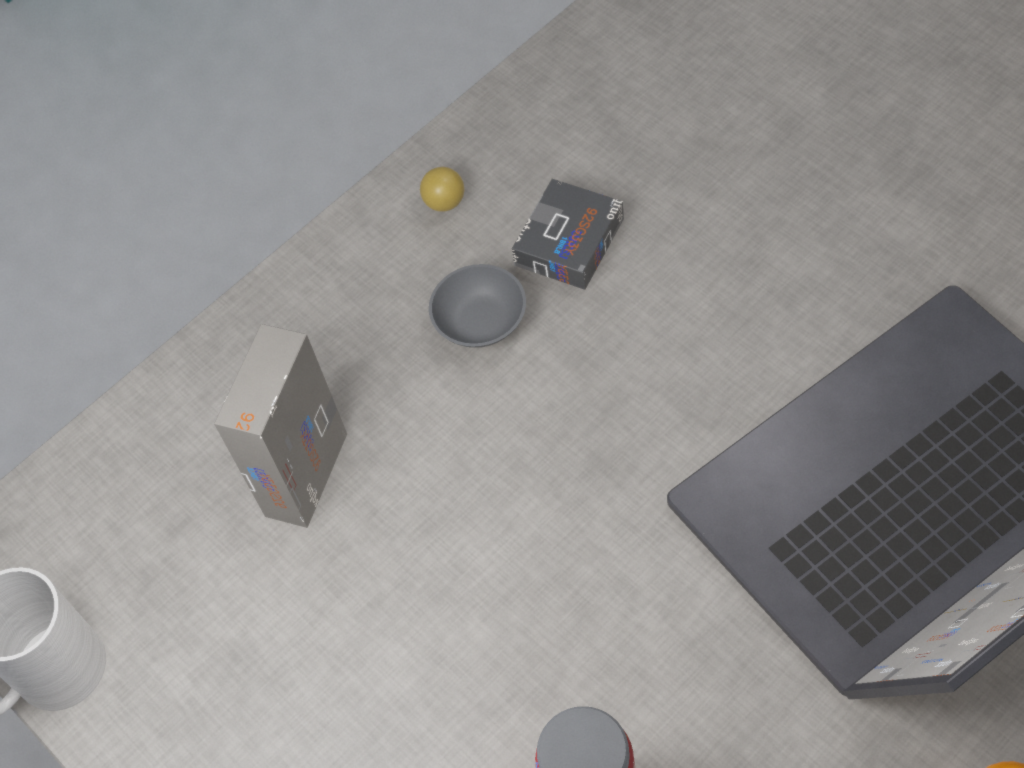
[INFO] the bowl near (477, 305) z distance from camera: 1.47 m
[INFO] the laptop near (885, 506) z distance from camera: 1.31 m
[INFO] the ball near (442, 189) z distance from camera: 1.50 m
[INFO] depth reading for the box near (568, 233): 1.47 m
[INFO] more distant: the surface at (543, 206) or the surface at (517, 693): The surface at (543, 206)
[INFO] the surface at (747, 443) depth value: 1.36 m
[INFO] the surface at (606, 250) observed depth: 1.49 m
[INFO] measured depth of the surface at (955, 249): 1.45 m
